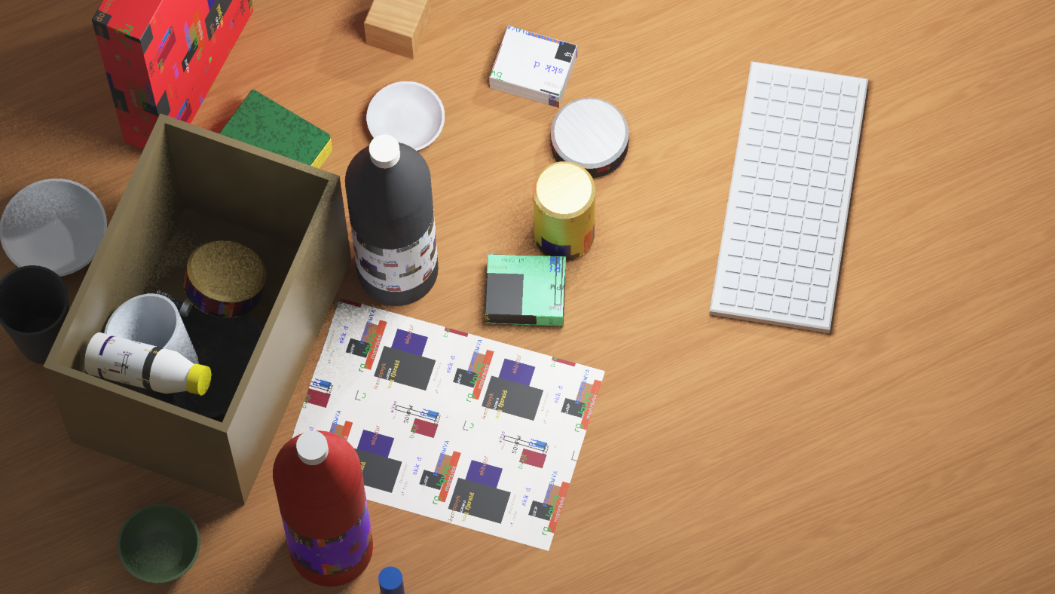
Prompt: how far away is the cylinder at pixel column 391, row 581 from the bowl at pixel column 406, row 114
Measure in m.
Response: 0.56 m

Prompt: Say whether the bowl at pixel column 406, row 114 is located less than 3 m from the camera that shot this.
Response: no

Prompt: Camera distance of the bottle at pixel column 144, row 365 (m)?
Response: 3.73 m

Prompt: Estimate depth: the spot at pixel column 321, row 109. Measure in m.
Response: 4.04 m

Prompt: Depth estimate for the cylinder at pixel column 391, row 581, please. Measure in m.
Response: 3.77 m

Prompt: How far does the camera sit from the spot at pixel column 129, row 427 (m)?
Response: 3.76 m

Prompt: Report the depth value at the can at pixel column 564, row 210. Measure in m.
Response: 3.85 m

